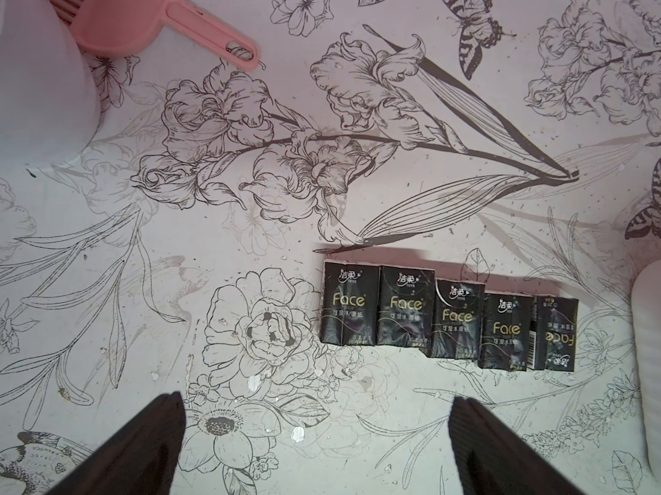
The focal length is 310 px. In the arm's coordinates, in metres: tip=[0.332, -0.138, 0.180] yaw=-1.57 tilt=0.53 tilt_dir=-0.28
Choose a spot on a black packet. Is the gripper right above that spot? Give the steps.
Black packet: pixel (349, 307)
Going straight down, the gripper lands at: (290, 313)
Gap right in the picture ≈ 0.046 m
Gap up in the picture ≈ 0.007 m
Picture right, in the arm's axes = (cos(yaw), sin(yaw)) = (cos(-1.57), sin(-1.57)) = (0.001, -1.000)
Picture up, in the arm's axes = (-sin(yaw), cos(yaw)) = (1.000, 0.001)
Move = gap right × picture right + gap up × picture up = 0.046 × (0.001, -1.000) + 0.007 × (1.000, 0.001) = (0.007, -0.046) m
Target = tip + move = (0.332, -0.138) + (0.007, -0.046) = (0.339, -0.184) m
Length of the move = √(0.007² + (-0.046)²) = 0.047 m
Lined up (within 0.02 m)? 0.047 ≥ 0.02, so no
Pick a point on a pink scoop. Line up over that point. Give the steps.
Pink scoop: pixel (129, 4)
Going straight down, the gripper lands at: (290, 313)
Gap right in the picture ≈ -0.126 m
Gap up in the picture ≈ 0.234 m
Picture right, in the arm's axes = (cos(yaw), sin(yaw)) = (cos(-1.57), sin(-1.57)) = (0.001, -1.000)
Picture up, in the arm's axes = (-sin(yaw), cos(yaw)) = (1.000, 0.001)
Move = gap right × picture right + gap up × picture up = -0.126 × (0.001, -1.000) + 0.234 × (1.000, 0.001) = (0.234, 0.126) m
Target = tip + move = (0.332, -0.138) + (0.234, 0.126) = (0.566, -0.012) m
Length of the move = √(0.234² + 0.126²) = 0.266 m
Lined up to begin with (within 0.02 m)? 0.266 ≥ 0.02, so no
